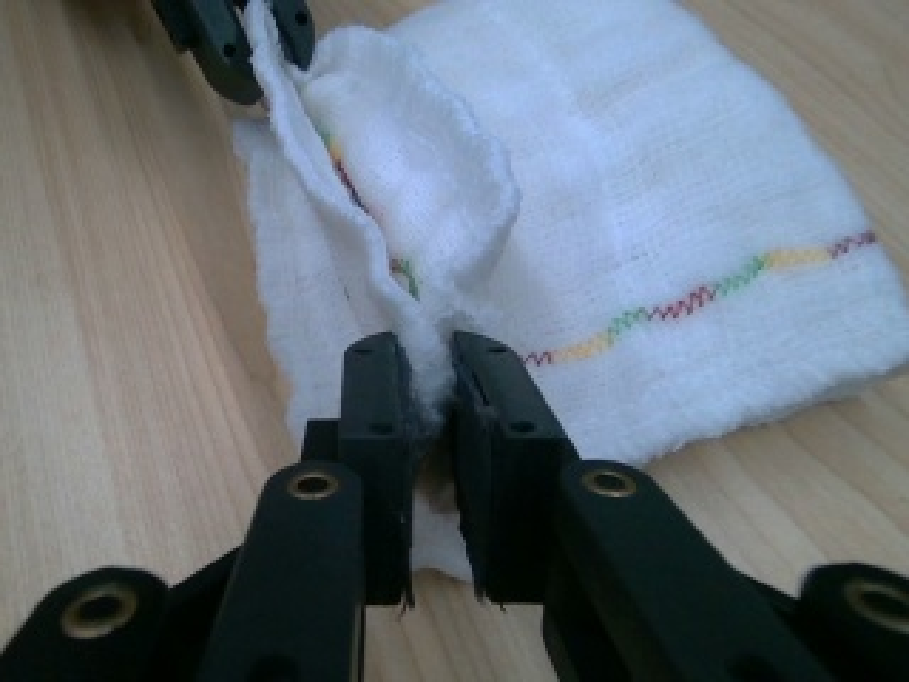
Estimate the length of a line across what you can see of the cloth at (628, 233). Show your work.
True size ~ 13.0 cm
Opposite edges: (257, 233), (873, 233)
Size in the image = 873 - 257 = 616 px
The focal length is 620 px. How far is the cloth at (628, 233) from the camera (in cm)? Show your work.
Distance = focal length * true size / size in the image = 620 * 13.0 / 616 = 13.1 cm
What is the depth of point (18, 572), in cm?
12.5
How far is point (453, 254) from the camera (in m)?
0.107
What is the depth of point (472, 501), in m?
0.081
